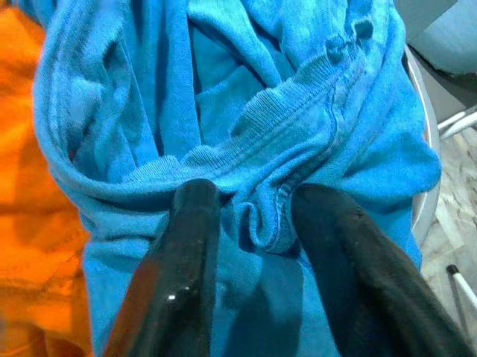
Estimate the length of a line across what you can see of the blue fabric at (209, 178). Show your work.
Real size ≈ 14.4 cm
Opposite edges: (55, 178), (437, 178)
Size in pixels = 437 - 55 = 382 px
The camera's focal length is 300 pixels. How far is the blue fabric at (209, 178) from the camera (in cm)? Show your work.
Depth = focal length * real size / size in pixels = 300 * 14.4 / 382 = 11.3 cm
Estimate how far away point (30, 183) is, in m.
0.112
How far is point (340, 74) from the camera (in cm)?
10.9
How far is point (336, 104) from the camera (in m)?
0.107
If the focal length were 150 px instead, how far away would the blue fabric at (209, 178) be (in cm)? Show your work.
Depth = focal length * real size / size in pixels = 150 * 14.4 / 382 = 5.7 cm
